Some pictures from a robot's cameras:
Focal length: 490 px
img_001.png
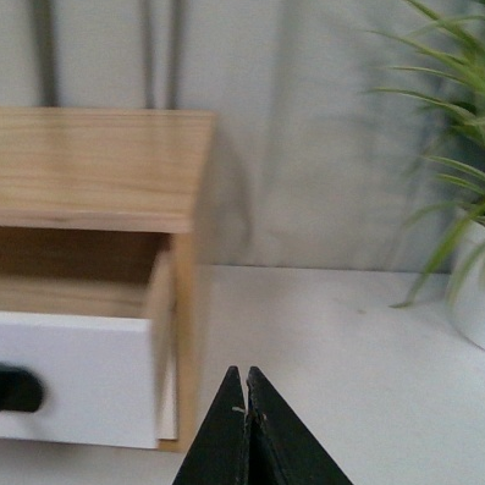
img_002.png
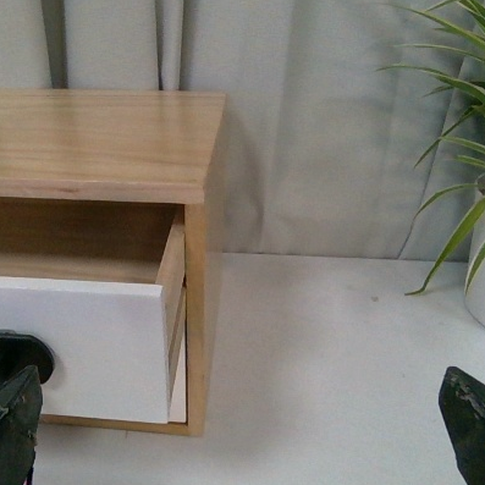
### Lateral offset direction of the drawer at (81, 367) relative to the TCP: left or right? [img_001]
left

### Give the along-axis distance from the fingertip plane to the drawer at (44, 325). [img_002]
9.9 cm

